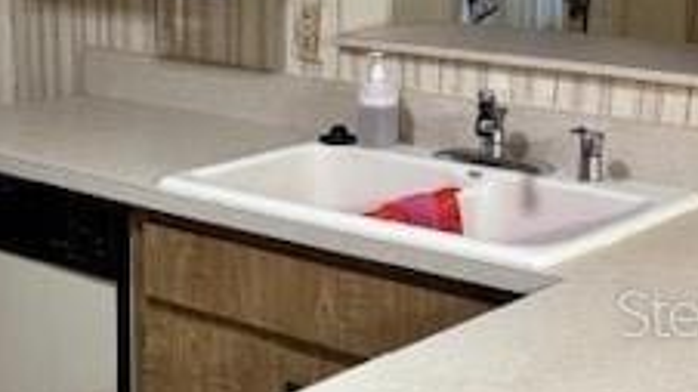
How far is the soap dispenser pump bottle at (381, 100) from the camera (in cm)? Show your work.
Endpoints: (379, 54), (378, 147)
Physical size ~ 18.0 cm
Size in the image = sqrt((379 - 378)**2 + (147 - 54)**2) = 93 px
Focal length ~ 1490 px
Depth = focal length * physical size / size in the image = 1490 * 18.0 / 93 = 288.4 cm
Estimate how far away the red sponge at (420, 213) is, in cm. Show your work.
Endpoints: (365, 215), (463, 227)
Physical size ~ 17.7 cm
Size in the image = sqrt((463 - 365)**2 + (227 - 215)**2) = 99 px
Depth = focal length * physical size / size in the image = 1490 * 17.7 / 99 = 266.4 cm
